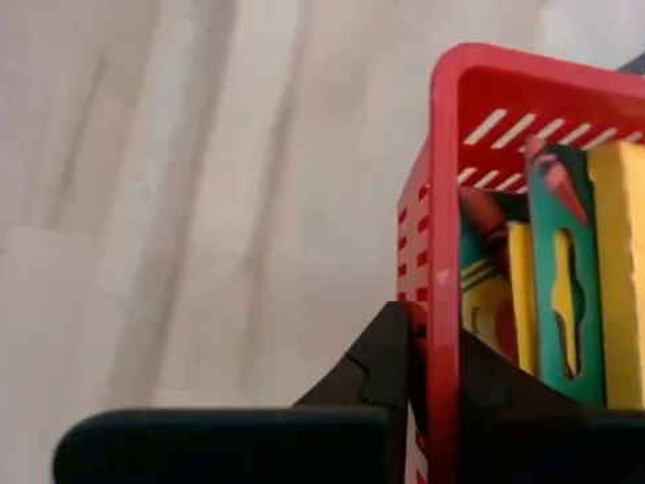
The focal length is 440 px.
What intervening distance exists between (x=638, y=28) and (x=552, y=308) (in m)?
0.406

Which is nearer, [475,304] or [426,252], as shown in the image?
[426,252]

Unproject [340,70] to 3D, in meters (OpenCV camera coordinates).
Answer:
(0.013, -0.118, 0.300)

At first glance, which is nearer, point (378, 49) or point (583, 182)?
point (583, 182)

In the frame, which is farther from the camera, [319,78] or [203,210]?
[319,78]

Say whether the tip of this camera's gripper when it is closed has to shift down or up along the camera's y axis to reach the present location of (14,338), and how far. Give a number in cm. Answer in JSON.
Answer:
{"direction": "down", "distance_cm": 3.2}

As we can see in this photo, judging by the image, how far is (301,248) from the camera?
0.912ft

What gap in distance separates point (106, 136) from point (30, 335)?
0.117 m

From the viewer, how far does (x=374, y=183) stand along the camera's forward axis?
293mm

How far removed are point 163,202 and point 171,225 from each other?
14 millimetres

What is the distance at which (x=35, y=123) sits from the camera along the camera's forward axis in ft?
0.855

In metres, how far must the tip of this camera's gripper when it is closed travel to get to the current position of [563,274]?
0.038

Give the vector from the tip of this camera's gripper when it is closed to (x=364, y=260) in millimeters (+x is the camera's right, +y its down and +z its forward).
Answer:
(7, -7, 177)

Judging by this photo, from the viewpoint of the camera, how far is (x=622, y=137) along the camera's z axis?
97 millimetres

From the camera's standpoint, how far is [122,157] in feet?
0.874

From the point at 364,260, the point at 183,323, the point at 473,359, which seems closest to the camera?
the point at 473,359

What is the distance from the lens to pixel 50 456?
239mm

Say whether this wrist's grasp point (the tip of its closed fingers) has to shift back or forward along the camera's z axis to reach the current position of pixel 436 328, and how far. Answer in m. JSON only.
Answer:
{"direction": "back", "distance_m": 0.037}

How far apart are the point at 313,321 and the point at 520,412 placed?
0.223 meters

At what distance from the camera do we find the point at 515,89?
8.4cm

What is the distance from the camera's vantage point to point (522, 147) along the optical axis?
10.4 cm

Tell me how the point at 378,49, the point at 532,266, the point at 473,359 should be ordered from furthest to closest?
the point at 378,49 > the point at 532,266 > the point at 473,359

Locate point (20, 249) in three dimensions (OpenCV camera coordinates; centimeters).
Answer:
(-16.3, 0.4, 25.1)

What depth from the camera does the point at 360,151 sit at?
0.966ft

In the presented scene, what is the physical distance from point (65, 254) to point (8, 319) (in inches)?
1.66

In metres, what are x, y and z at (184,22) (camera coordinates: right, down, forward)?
(-0.087, -0.140, 0.285)

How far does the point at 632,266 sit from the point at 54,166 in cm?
28.1
